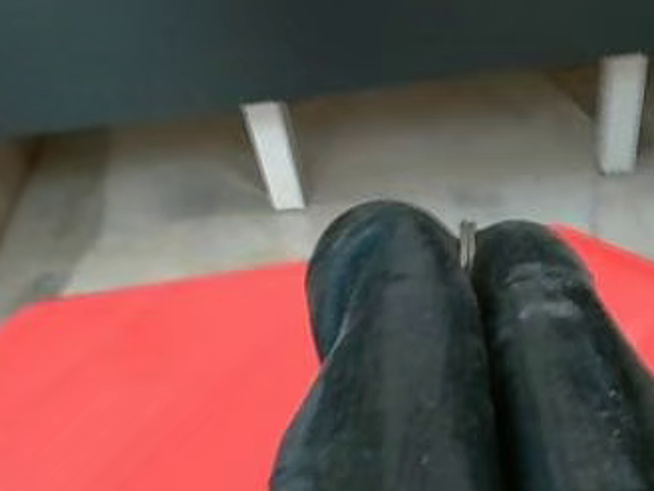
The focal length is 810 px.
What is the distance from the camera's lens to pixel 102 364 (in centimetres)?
27.4

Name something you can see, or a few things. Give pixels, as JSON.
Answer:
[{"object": "keys", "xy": [466, 233]}]

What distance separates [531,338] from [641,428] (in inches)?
0.46

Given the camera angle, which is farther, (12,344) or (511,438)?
(12,344)

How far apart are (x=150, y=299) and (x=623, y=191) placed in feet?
2.57

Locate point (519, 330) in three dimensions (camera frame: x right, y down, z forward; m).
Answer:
(0.016, 0.007, 0.067)

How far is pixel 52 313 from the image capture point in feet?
0.98

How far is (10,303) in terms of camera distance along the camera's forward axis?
3.202 ft

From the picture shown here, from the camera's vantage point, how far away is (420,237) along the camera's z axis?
7.9 centimetres

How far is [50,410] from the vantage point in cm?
26.4

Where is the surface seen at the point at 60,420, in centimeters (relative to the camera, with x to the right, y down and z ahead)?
(-8.2, 5.4, 26.0)

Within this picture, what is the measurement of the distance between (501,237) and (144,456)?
18.1cm

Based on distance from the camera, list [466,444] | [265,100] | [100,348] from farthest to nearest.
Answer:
[265,100], [100,348], [466,444]

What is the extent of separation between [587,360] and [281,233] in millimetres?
933

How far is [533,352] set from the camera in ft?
0.21

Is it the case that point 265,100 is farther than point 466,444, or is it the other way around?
point 265,100

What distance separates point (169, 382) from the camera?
0.859 feet

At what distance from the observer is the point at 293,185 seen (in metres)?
0.99
